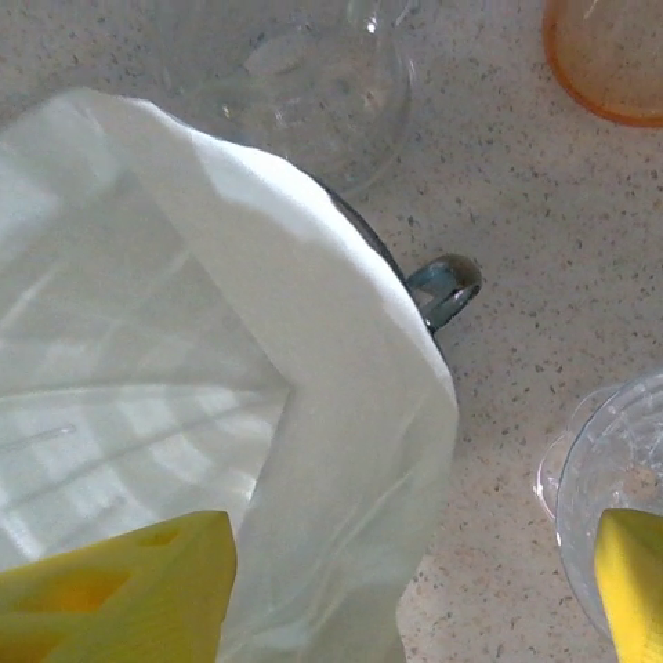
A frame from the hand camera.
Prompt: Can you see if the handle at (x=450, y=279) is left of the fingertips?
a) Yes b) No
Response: b)

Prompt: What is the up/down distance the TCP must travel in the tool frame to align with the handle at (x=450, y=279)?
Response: up: 0.6 cm

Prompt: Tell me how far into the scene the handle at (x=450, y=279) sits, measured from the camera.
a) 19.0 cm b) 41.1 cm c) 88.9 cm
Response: a)

